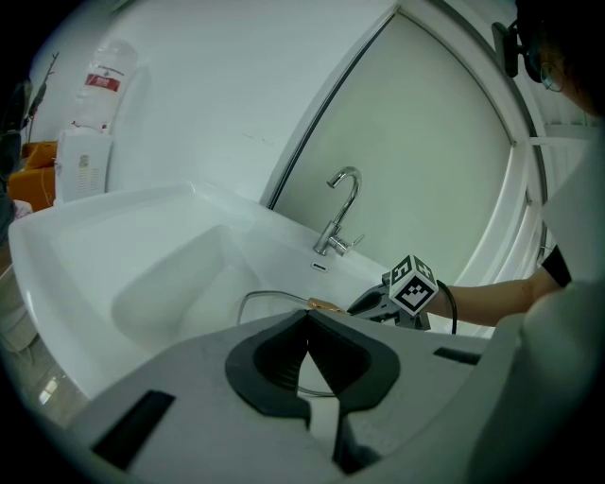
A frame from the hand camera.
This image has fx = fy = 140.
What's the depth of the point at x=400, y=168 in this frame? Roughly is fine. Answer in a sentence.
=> The camera's distance to the point at x=400, y=168 comes out to 55 cm.
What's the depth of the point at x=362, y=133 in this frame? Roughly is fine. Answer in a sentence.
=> The camera's distance to the point at x=362, y=133 comes out to 51 cm.
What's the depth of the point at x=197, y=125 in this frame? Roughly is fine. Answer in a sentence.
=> The camera's distance to the point at x=197, y=125 comes out to 36 cm.
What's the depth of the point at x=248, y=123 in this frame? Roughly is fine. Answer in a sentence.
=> The camera's distance to the point at x=248, y=123 comes out to 37 cm.
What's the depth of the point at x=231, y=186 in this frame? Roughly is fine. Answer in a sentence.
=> The camera's distance to the point at x=231, y=186 comes out to 44 cm.
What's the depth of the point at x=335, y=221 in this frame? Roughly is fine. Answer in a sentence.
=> The camera's distance to the point at x=335, y=221 comes out to 43 cm.
